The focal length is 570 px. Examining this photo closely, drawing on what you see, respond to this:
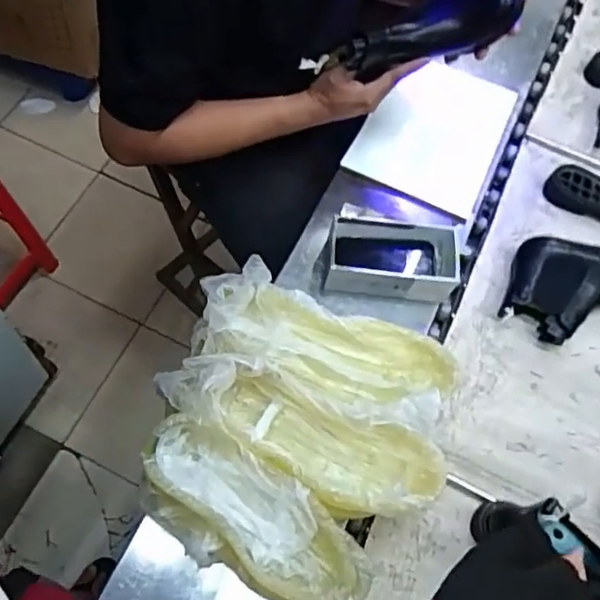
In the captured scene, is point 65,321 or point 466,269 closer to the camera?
point 466,269

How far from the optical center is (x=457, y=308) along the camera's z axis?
915mm

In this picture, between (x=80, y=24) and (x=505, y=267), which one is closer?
(x=505, y=267)

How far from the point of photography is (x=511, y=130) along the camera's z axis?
106.8 cm

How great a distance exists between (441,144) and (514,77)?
0.848 feet

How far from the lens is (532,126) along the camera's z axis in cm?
110.8

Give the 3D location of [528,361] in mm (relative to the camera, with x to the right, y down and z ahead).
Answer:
(332, 93, 884)

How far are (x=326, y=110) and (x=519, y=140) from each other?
43.4cm

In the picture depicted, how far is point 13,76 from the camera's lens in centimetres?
183.9

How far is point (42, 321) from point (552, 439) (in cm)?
126.8

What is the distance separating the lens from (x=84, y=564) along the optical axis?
1.272m

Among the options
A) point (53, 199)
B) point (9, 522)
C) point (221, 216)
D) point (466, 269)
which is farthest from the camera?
point (53, 199)

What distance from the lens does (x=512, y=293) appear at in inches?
35.38

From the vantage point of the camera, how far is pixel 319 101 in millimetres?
816

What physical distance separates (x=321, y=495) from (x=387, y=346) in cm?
20.8

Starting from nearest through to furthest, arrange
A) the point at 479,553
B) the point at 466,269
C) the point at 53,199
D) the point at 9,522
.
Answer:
1. the point at 479,553
2. the point at 466,269
3. the point at 9,522
4. the point at 53,199

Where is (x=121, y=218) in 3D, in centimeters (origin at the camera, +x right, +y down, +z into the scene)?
(-55.9, -25.2, 175.8)

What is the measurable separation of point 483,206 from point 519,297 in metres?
0.185

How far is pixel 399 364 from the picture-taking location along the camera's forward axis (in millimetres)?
753

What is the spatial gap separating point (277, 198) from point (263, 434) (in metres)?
0.505

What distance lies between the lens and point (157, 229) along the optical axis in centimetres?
175.0

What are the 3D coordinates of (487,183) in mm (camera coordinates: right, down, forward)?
(304, -188, 1002)

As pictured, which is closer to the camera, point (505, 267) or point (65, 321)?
point (505, 267)
